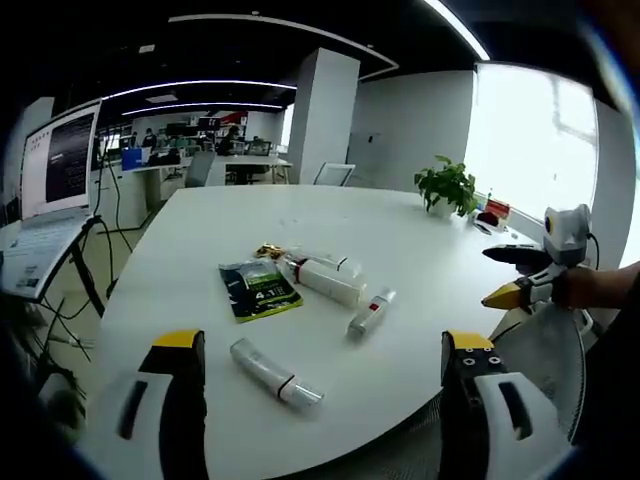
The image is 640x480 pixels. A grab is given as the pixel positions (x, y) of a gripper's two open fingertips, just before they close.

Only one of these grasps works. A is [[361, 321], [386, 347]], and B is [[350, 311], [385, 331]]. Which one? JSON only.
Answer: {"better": "B", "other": "finger_hits_object"}

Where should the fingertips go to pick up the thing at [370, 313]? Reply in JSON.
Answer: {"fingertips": [[361, 308], [386, 322]]}

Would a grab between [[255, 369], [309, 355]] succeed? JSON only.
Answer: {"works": false, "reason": "finger_hits_object"}

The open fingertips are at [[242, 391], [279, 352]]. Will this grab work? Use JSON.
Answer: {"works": true}

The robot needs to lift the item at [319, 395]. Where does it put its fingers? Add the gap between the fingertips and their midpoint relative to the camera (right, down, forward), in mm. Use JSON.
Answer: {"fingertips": [[258, 392], [285, 366]], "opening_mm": 52, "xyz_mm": [-61, 164, 203]}

